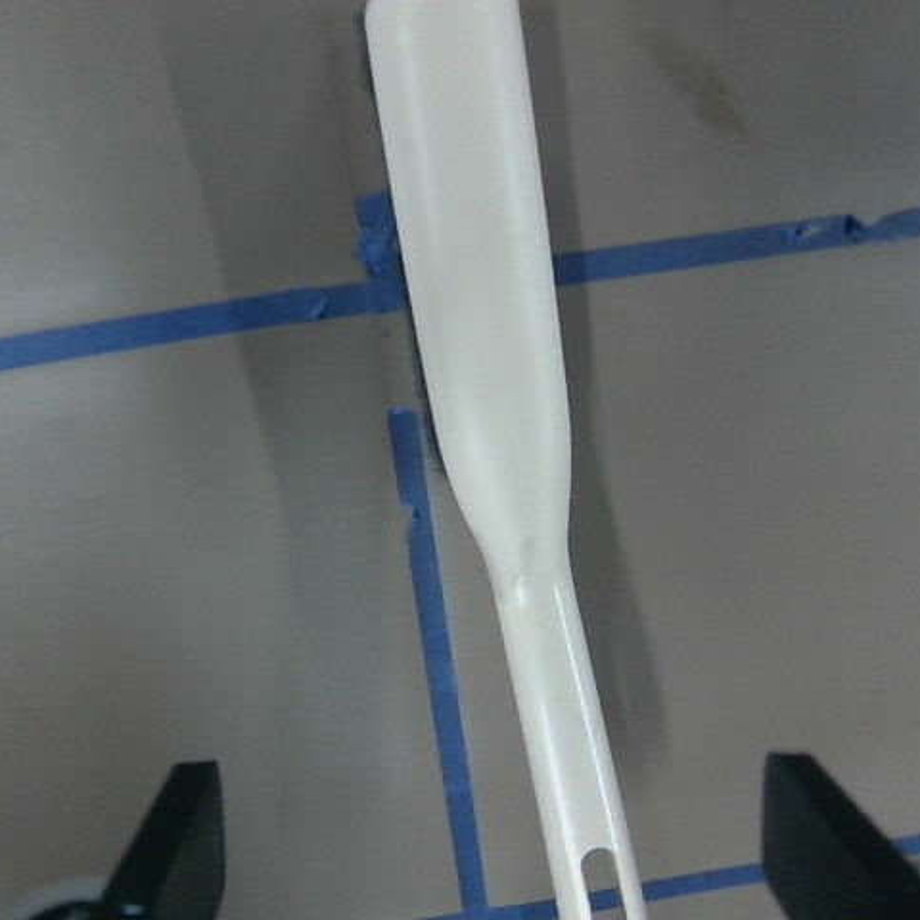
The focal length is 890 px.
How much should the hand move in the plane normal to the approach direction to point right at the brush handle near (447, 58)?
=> 0.6 centimetres to the left and 14.9 centimetres up
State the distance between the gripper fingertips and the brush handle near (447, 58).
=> roughly 16.6 centimetres
